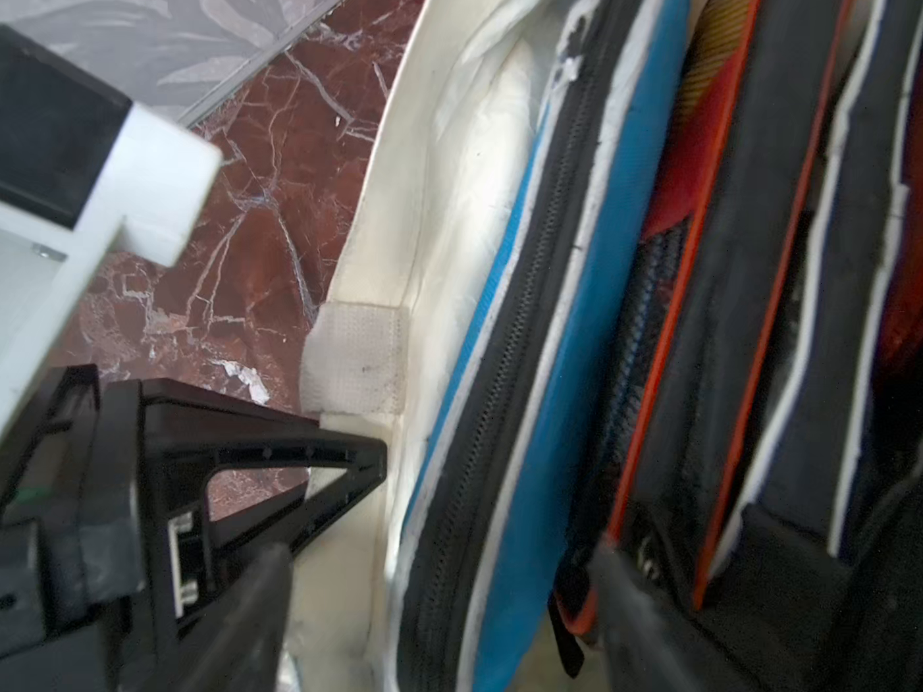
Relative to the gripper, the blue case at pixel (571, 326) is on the right.
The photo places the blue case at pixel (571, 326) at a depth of 5 inches.
